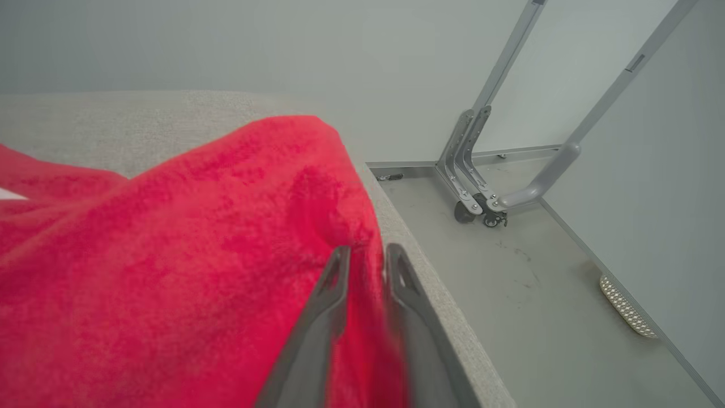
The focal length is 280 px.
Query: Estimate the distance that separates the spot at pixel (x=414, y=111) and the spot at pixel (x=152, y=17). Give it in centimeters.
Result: about 53.2 centimeters
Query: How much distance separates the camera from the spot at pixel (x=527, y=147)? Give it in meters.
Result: about 0.997 meters
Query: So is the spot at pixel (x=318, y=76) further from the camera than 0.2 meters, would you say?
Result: yes
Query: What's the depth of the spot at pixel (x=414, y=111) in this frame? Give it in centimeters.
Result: about 69.4 centimeters
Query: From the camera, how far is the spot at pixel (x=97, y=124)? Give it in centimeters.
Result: about 20.3 centimeters
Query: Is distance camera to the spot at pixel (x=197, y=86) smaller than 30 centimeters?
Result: no
